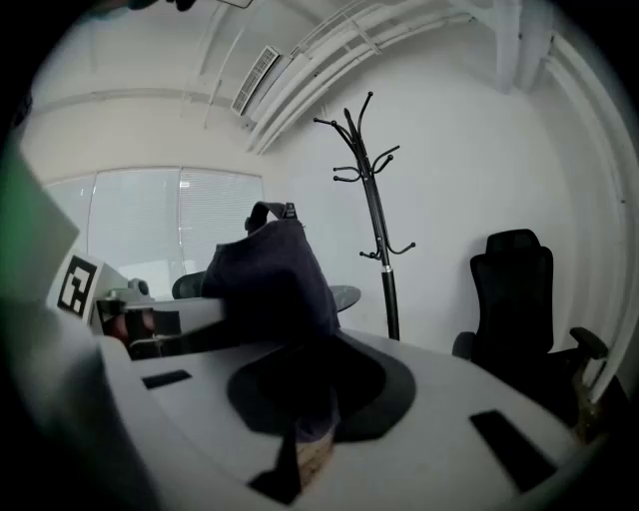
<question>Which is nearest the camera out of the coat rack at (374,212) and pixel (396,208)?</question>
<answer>The coat rack at (374,212)</answer>
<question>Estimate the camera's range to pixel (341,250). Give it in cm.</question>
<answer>About 151.1 centimetres</answer>
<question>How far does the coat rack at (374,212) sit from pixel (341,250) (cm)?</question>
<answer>About 96.1 centimetres</answer>
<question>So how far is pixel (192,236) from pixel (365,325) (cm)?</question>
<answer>About 217.6 centimetres</answer>
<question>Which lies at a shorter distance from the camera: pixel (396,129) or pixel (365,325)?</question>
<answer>Pixel (396,129)</answer>
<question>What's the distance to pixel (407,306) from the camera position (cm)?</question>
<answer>About 108.8 centimetres</answer>
